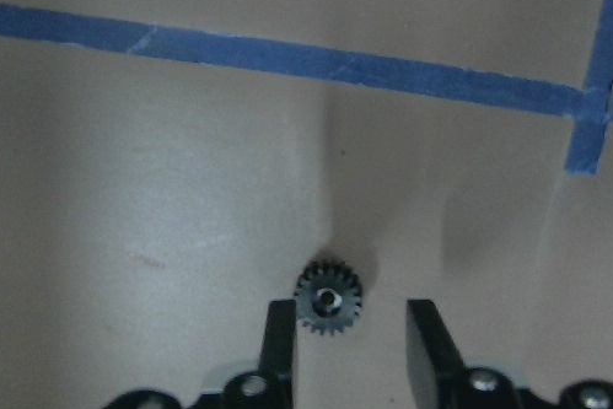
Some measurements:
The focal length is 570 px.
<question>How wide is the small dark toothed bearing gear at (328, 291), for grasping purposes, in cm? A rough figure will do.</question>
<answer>2</answer>
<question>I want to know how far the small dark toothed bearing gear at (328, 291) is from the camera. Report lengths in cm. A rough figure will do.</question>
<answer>19</answer>
